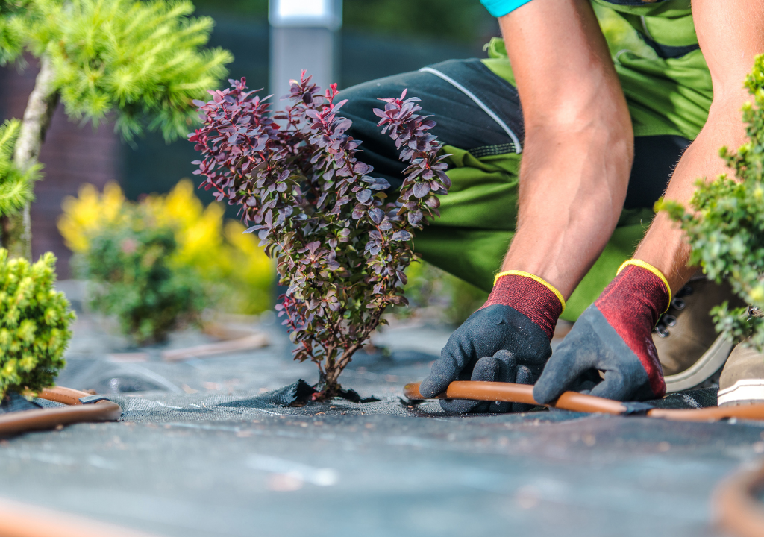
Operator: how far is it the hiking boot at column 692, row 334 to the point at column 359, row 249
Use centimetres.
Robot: 44.6 centimetres
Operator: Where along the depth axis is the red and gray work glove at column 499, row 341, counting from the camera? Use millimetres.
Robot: 962 millimetres
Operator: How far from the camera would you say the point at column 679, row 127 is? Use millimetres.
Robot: 1228 millimetres
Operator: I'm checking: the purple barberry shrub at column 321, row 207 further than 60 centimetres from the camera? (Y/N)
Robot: Y
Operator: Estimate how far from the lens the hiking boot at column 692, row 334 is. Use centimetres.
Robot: 118.4 centimetres
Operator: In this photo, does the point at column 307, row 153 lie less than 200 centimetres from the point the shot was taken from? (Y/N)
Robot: Y
